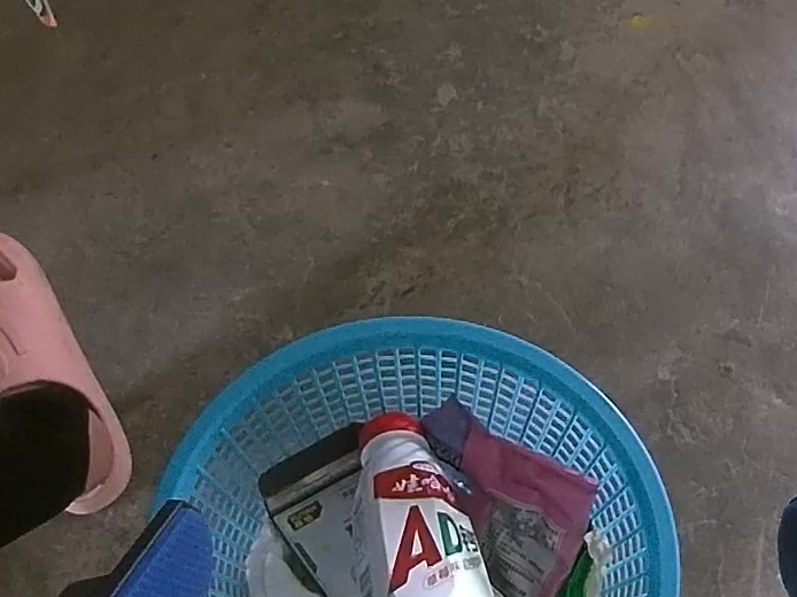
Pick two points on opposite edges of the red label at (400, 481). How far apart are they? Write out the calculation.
Physical size: about 4.0 cm
Opposite edges: (373, 480), (449, 483)
Size in the image = sqrt((449 - 373)^2 + (483 - 480)^2) = 76 px
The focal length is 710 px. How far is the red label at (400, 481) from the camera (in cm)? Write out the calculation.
Depth = focal length * physical size / size in the image = 710 * 4.0 / 76 = 37.4 cm
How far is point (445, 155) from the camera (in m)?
0.736
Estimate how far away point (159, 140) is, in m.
0.734
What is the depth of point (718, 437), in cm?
58.1
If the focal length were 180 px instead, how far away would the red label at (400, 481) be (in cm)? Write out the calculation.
Depth = focal length * physical size / size in the image = 180 * 4.0 / 76 = 9.5 cm
